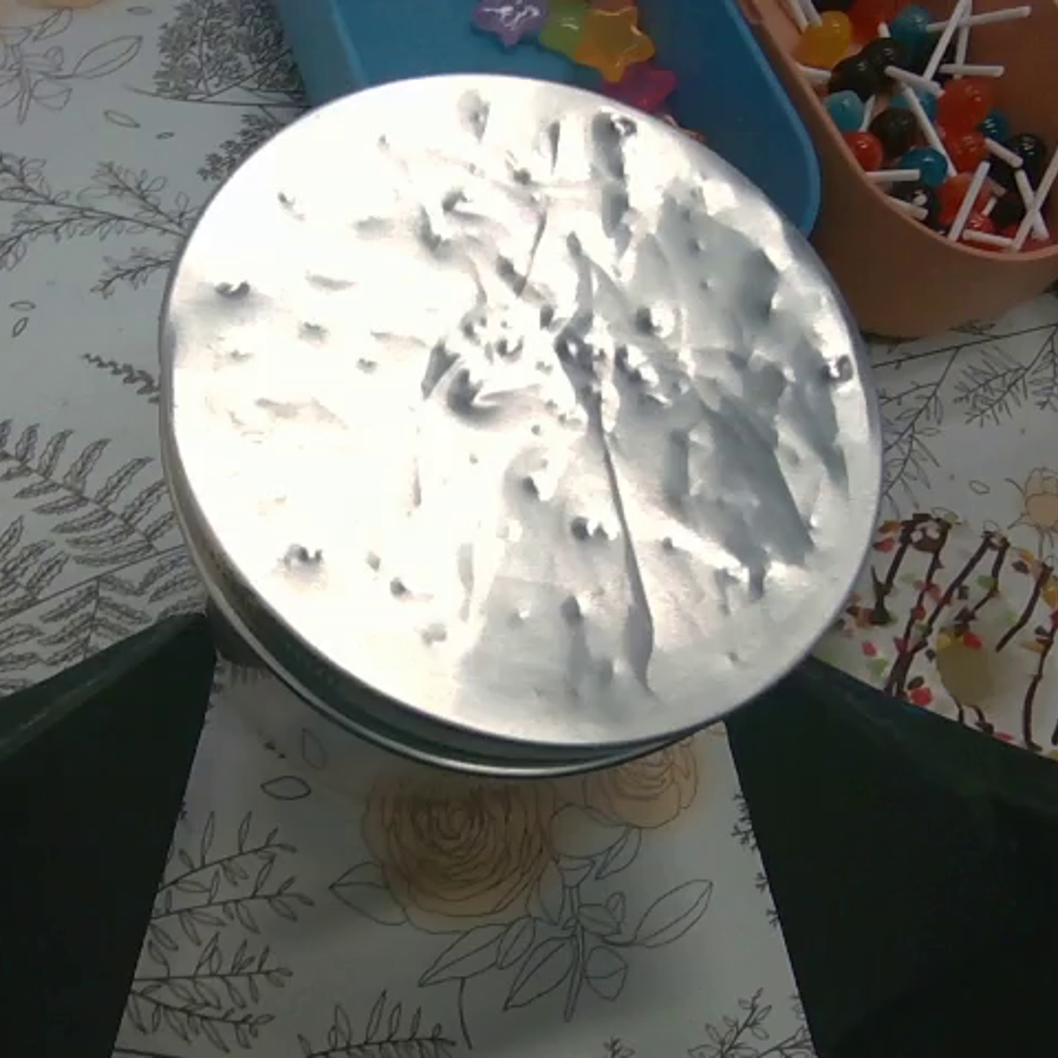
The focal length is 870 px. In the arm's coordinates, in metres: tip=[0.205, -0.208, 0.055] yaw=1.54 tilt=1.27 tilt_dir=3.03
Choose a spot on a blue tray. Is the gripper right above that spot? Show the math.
Blue tray: pixel (710, 104)
Spot straight below the gripper: (462, 641)
Gap right in the image ≈ 0.066 m
Gap up in the image ≈ 0.151 m
Image right, in the arm's axes = (cos(yaw), sin(yaw)) = (cos(1.54), sin(1.54)) = (0.031, 1.000)
Image up, in the arm's axes = (-sin(yaw), cos(yaw)) = (-1.000, 0.031)
Move = gap right · image right + gap up · image up = 0.066 · (0.031, 1.000) + 0.151 · (-1.000, 0.031) = (-0.149, 0.071) m
New position = tip + move = (0.205, -0.208) + (-0.149, 0.071) = (0.056, -0.137) m
Length of the move = √((-0.149)² + 0.071²) = 0.165 m
Lined up (within 0.02 m)? 0.165 ≥ 0.02, so no
